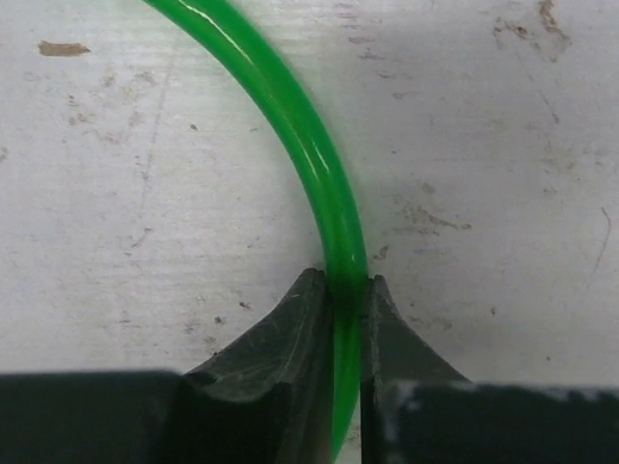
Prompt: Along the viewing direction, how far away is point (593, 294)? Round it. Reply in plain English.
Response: I'd say 15 centimetres.

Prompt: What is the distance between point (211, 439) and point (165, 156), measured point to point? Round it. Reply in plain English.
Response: Straight line: 11 centimetres.

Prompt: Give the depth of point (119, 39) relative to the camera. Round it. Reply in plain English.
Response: About 14 centimetres.

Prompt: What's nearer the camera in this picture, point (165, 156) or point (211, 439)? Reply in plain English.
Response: Point (211, 439) sits closer.

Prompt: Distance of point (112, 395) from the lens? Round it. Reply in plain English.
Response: About 4 centimetres from the camera.

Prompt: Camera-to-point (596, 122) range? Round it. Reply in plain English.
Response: I'd say 13 centimetres.

